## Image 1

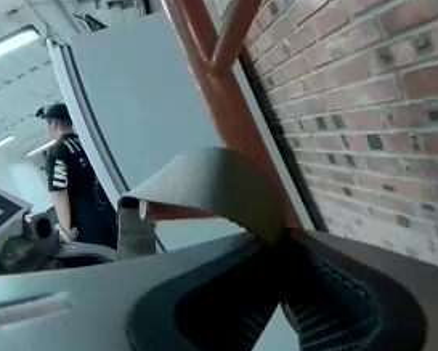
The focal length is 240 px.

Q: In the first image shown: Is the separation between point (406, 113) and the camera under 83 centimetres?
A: Yes
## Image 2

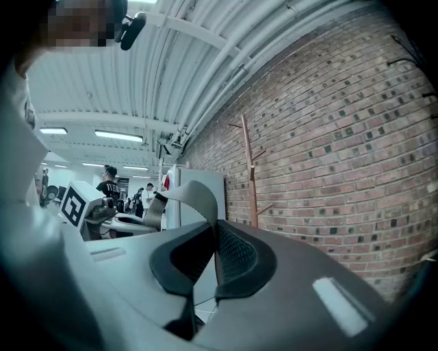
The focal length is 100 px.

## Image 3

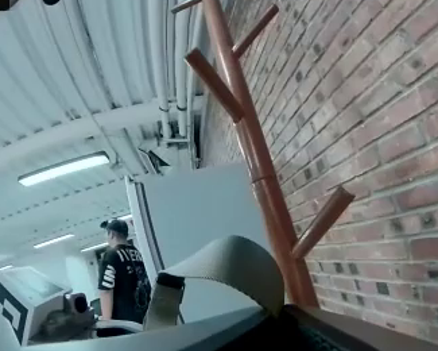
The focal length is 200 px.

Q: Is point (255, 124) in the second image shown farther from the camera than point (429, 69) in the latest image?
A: Yes
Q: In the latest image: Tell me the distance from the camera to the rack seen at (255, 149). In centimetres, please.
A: 22.8 centimetres
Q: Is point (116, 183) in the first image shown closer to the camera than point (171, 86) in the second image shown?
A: Yes
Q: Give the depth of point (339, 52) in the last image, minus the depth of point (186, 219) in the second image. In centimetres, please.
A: -39.0 centimetres
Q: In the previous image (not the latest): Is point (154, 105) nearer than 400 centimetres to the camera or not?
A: Yes
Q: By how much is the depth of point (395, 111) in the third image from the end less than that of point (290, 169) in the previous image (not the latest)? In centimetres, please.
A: 25.5 centimetres
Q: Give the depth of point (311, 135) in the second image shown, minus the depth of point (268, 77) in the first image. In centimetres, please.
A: -27.0 centimetres
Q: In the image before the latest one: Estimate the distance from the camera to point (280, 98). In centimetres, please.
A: 66.6 centimetres
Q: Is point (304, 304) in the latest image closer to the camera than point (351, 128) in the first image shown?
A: Yes
